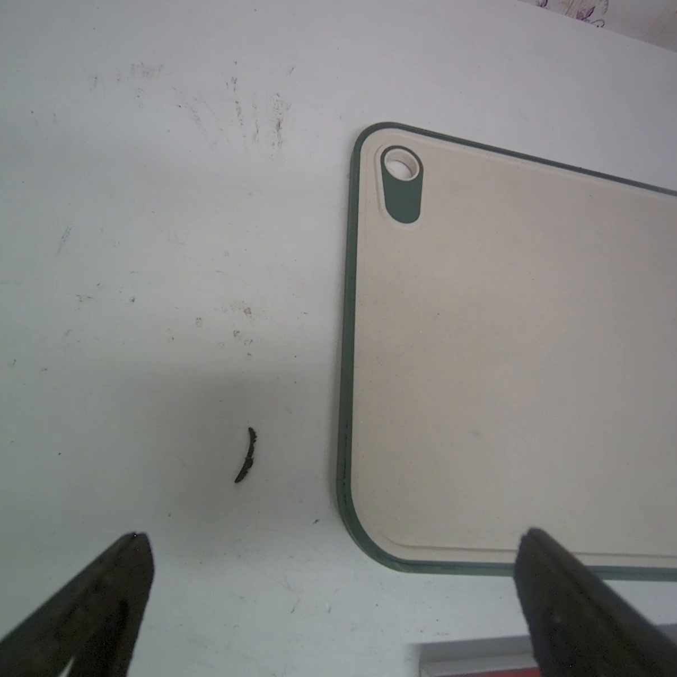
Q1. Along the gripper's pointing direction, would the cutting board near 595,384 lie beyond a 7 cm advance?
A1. Yes.

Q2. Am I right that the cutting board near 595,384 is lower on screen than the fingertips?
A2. No.

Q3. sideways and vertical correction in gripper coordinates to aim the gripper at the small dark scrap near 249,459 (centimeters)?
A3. 4.4 cm to the left, then 5.1 cm down.

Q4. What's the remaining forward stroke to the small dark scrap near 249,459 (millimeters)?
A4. Around 82 mm.

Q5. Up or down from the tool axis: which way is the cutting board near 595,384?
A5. Down.

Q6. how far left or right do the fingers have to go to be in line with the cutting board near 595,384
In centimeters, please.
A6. 17.0 cm to the right.

